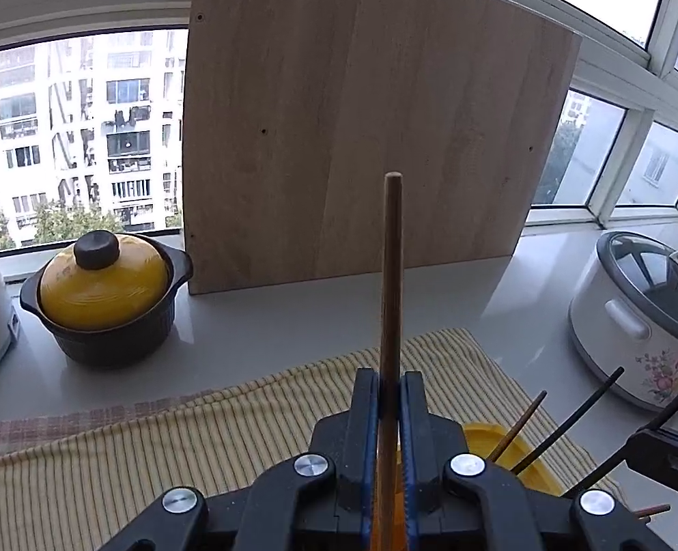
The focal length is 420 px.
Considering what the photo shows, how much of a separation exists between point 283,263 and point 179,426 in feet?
0.818

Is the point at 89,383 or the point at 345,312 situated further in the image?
the point at 345,312

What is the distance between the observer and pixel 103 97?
0.409 m

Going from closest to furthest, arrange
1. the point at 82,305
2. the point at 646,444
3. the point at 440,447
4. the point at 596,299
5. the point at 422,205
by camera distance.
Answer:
1. the point at 440,447
2. the point at 646,444
3. the point at 82,305
4. the point at 596,299
5. the point at 422,205

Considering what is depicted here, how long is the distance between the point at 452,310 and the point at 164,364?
1.240 ft

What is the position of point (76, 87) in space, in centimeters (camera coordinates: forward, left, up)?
(38.5, 31.1, 21.5)

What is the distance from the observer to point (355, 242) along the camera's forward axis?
1.845ft

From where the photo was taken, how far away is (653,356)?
384 millimetres

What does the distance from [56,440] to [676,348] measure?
65.3cm

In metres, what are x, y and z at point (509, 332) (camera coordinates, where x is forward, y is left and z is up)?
(0.550, -0.237, -0.080)

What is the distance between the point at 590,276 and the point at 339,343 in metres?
0.345

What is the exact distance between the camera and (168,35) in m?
0.394

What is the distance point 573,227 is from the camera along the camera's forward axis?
2.883ft

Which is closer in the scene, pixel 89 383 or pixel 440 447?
pixel 440 447

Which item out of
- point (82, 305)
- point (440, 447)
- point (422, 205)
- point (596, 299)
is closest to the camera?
point (440, 447)

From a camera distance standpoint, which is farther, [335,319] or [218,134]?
[335,319]

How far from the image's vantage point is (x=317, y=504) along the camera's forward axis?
0.072 metres

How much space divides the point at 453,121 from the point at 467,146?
1.92 inches

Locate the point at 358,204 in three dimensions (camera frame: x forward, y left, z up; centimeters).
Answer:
(52.7, -2.4, 9.0)

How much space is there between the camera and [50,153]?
0.416 meters

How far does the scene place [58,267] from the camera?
36.5 centimetres

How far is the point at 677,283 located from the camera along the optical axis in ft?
1.360

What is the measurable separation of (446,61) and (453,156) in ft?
0.447
